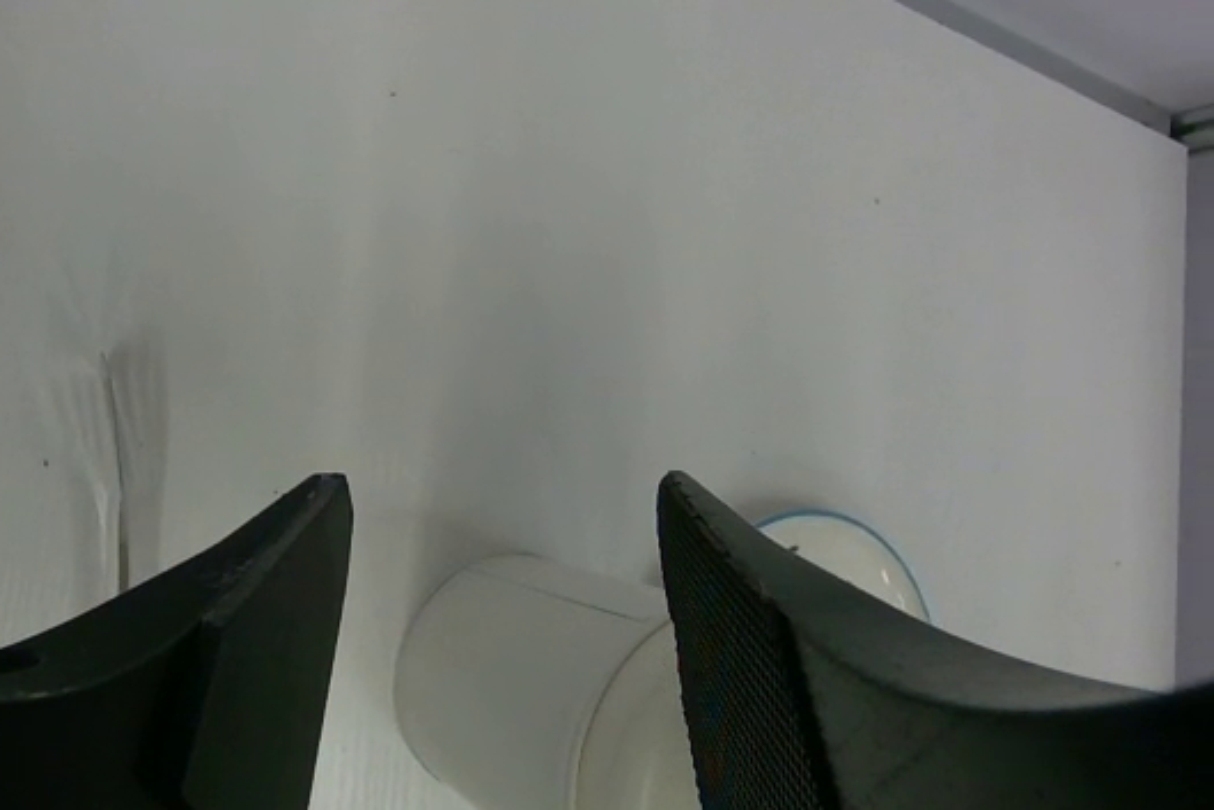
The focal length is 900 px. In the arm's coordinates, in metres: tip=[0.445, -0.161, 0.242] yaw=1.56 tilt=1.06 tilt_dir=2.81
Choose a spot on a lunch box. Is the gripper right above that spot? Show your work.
Lunch box: at (526, 723)
Where the gripper would land: (222, 484)
Error right in the image: about 0.077 m
Error up in the image: about -0.076 m
Image right, in the arm's axes = (cos(yaw), sin(yaw)) = (cos(1.56), sin(1.56)) = (0.011, 1.000)
Image up, in the arm's axes = (-sin(yaw), cos(yaw)) = (-1.000, 0.011)
Move = error right * image right + error up * image up = 0.077 * (0.011, 1.000) + (-0.076) * (-1.000, 0.011) = (0.077, 0.076) m
Goal = tip + move = (0.445, -0.161) + (0.077, 0.076) = (0.522, -0.085) m
Length of the move = sqrt(0.077^2 + 0.076^2) = 0.108 m
Lined up (within 0.02 m)? 0.108 >= 0.02, so no
